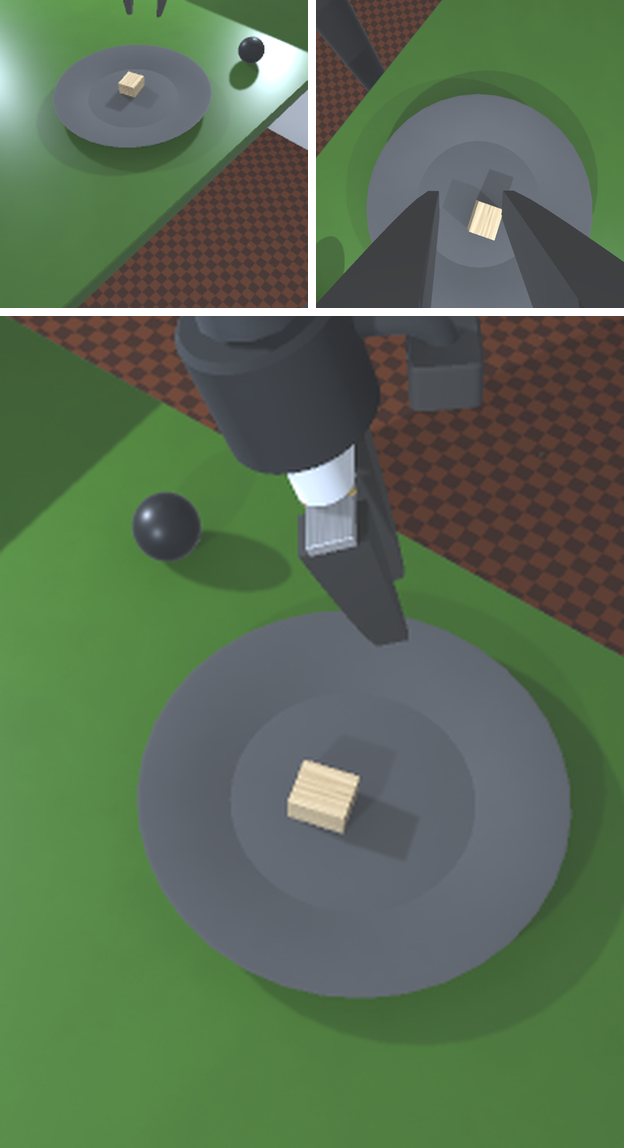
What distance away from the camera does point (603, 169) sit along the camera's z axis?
1.070ft

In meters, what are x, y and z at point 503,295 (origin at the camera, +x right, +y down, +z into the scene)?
(0.038, 0.164, 0.281)

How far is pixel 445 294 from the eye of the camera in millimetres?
273

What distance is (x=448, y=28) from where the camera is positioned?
32.5 centimetres

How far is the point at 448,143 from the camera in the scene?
0.988ft

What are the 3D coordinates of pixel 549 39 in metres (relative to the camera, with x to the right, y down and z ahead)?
(0.108, -0.159, 0.339)

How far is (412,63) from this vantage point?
0.314 meters

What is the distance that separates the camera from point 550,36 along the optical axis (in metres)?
0.340

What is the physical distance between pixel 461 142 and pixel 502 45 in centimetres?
14.8

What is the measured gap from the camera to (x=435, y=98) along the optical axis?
1.023ft

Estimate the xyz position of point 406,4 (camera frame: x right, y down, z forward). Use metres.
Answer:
(-0.276, -0.645, 1.009)

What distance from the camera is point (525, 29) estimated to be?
0.337 metres

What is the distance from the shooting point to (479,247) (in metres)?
0.293

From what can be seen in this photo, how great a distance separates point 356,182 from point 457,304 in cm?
18.7
